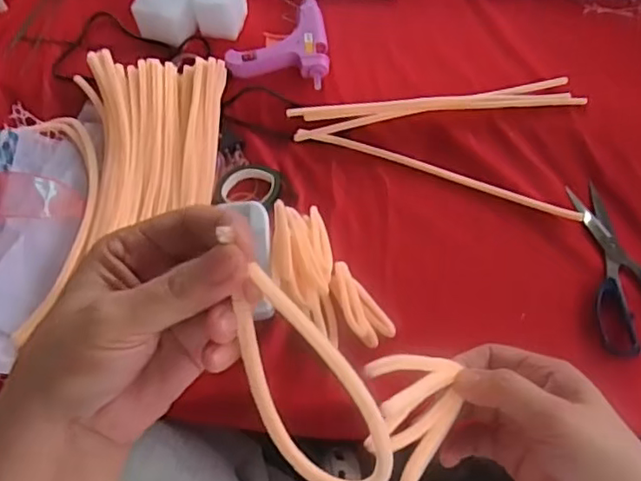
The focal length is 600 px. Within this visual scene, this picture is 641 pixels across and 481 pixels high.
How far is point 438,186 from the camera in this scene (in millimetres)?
604

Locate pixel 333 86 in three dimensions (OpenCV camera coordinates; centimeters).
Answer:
(1.4, -16.5, 64.8)

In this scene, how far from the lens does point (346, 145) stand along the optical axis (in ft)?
2.060

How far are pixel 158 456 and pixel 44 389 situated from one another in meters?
0.277

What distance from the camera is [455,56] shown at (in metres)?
0.667

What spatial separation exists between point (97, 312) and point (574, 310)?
1.384 ft

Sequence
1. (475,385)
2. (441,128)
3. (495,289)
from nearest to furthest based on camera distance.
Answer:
(475,385)
(495,289)
(441,128)

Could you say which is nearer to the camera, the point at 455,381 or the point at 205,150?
the point at 455,381

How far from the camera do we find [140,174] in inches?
22.85

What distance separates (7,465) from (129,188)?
34.5 centimetres

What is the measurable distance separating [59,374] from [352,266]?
1.132 feet

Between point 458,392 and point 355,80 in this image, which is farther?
point 355,80

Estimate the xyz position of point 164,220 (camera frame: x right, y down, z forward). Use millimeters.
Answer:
(-68, -9, 275)

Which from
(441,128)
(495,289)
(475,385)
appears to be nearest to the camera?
(475,385)

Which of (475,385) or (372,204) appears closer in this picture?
(475,385)

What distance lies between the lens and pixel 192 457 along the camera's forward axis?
53.3 centimetres

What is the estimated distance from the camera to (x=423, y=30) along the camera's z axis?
691 millimetres

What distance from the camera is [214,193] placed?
0.594 m

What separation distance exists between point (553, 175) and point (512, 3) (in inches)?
9.51

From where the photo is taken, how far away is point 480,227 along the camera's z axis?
0.581 meters

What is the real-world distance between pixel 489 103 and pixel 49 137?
445 mm

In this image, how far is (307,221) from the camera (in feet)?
1.880

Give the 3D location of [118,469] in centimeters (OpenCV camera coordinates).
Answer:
(-9.4, 10.7, 29.2)
